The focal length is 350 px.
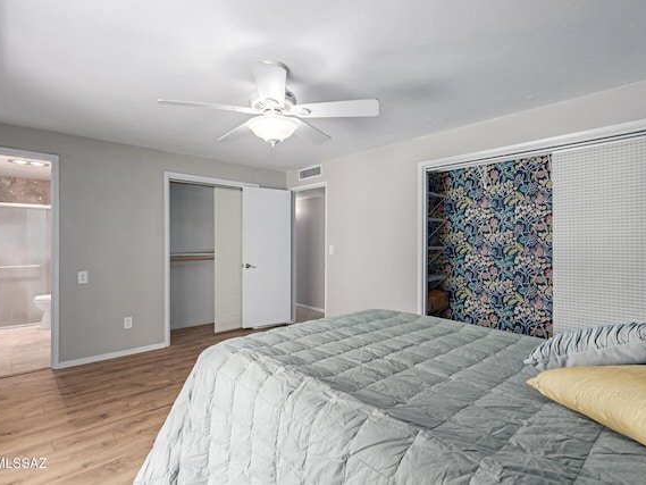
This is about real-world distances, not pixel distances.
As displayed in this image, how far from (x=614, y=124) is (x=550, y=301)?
1932mm

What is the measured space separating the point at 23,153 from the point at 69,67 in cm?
170

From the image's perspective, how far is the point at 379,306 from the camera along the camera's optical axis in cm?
395

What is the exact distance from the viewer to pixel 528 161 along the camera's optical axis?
380 cm

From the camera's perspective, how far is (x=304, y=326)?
7.05 feet

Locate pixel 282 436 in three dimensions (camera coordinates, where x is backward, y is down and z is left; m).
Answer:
(-1.22, 0.69, 0.15)

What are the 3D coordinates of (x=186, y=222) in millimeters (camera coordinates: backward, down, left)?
(-5089, -304, 2037)

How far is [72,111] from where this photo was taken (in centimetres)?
280

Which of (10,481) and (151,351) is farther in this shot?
(151,351)

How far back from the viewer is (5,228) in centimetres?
492

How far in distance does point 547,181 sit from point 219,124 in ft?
11.0

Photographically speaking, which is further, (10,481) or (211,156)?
(211,156)

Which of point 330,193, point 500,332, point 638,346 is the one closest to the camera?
point 638,346

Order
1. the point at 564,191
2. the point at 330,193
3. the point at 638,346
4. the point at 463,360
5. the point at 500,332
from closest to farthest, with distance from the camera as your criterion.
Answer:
the point at 638,346
the point at 463,360
the point at 500,332
the point at 564,191
the point at 330,193

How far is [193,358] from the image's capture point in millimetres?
3704

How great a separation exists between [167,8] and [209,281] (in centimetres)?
424

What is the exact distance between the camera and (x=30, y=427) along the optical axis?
2.30m

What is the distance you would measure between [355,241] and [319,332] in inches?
89.2

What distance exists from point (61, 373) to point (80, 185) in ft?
6.08

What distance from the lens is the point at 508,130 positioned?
2.98 m

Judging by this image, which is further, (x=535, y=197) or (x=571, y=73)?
(x=535, y=197)

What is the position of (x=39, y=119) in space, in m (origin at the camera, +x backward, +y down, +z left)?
(-2.99, -1.09, 2.52)

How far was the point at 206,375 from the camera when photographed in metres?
1.66
